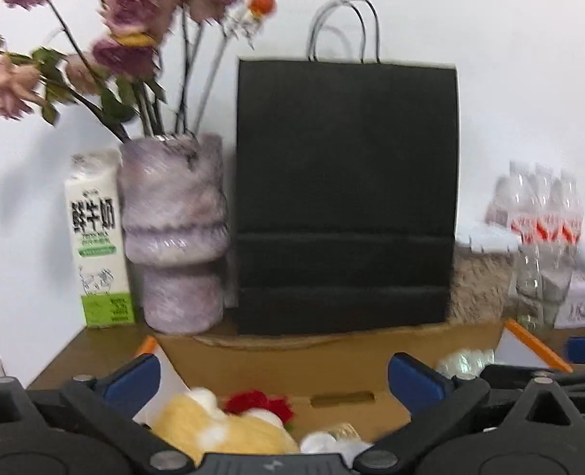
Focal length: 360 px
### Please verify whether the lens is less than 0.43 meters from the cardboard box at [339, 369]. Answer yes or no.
Yes.

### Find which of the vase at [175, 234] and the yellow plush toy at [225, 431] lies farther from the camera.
The vase.

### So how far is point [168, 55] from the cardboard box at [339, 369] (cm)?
46.0 centimeters.

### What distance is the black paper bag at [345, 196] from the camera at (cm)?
39.2 centimeters.

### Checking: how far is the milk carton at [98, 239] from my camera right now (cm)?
40.9 centimeters.

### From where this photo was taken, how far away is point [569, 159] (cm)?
48.8 centimeters.

